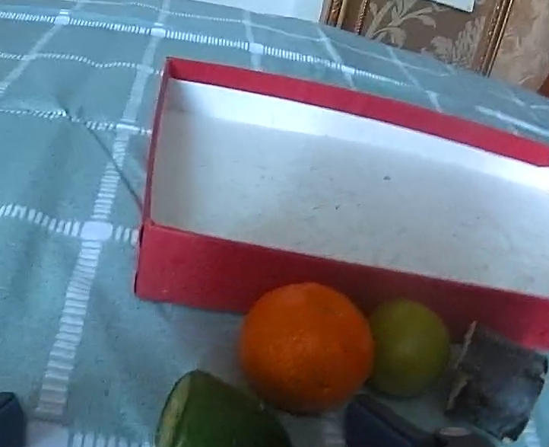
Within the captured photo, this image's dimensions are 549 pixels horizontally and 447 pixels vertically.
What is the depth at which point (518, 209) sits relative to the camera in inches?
14.37

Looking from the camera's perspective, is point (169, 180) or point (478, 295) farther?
point (169, 180)

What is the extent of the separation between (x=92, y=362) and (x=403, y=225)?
18.7cm

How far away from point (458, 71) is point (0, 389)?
662 millimetres

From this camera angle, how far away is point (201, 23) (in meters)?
0.55

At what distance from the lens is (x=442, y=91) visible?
569 millimetres

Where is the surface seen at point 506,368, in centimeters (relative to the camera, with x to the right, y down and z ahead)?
(8.2, 4.8, 18.1)

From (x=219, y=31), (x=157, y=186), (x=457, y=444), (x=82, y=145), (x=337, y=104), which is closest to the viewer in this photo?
(x=457, y=444)

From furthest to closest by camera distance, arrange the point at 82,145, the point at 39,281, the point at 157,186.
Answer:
the point at 82,145 > the point at 157,186 > the point at 39,281

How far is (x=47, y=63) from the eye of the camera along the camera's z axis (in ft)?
1.23

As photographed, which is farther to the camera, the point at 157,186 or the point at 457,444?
the point at 157,186

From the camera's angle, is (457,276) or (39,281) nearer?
(39,281)

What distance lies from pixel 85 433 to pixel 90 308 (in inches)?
2.14

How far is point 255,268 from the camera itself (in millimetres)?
197

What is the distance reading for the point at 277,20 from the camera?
2.070 ft

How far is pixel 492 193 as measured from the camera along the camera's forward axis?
0.37 meters

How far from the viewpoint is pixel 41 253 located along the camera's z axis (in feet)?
0.69

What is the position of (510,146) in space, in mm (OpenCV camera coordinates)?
(178, -58, 396)

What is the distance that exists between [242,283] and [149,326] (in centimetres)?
3.7

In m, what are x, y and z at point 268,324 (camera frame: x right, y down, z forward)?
(-0.001, 0.030, 0.169)

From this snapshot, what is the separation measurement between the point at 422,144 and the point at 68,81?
243mm

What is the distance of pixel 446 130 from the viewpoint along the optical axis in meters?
0.38

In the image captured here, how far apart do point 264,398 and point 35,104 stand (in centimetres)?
23.6
